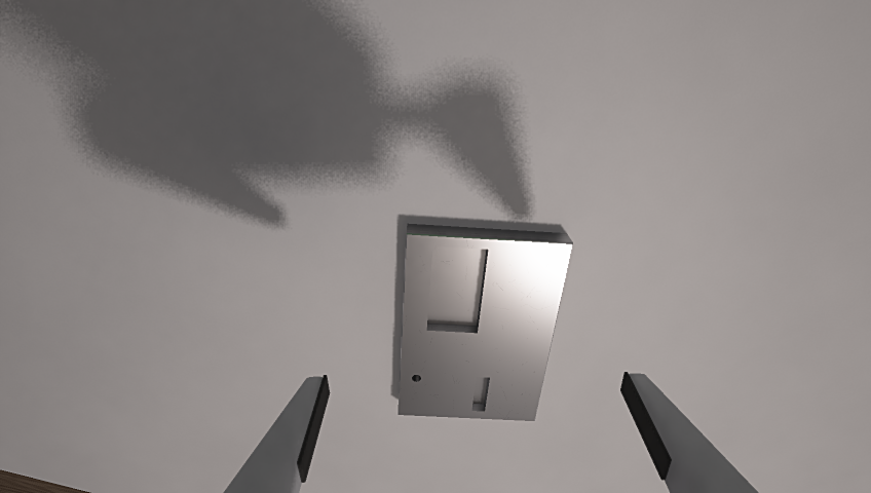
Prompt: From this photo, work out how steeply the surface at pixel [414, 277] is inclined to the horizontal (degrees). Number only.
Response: 0

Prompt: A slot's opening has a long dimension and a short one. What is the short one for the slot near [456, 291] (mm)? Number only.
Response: 25

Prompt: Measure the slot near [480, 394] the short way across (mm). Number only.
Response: 7

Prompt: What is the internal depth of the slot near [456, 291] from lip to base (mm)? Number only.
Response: 6

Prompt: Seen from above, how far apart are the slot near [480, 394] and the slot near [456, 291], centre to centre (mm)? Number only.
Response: 64

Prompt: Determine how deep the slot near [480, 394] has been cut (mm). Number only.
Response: 5

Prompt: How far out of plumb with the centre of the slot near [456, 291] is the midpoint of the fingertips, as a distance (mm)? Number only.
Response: 4

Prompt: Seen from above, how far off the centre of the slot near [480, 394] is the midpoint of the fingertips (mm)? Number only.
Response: 65

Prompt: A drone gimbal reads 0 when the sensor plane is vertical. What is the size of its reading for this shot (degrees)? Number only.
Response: 64

